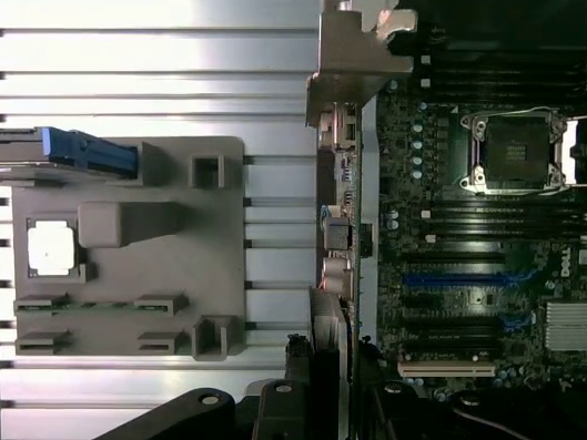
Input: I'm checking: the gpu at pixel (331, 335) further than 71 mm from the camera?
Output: Yep.
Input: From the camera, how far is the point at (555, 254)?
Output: About 390 mm.
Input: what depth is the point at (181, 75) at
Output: About 417 mm.
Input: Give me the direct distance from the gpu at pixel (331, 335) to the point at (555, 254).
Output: About 337 mm.
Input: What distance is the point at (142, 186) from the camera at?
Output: About 414 mm.
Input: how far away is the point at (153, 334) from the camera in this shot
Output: About 412 mm.
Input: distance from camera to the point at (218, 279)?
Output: About 418 mm.
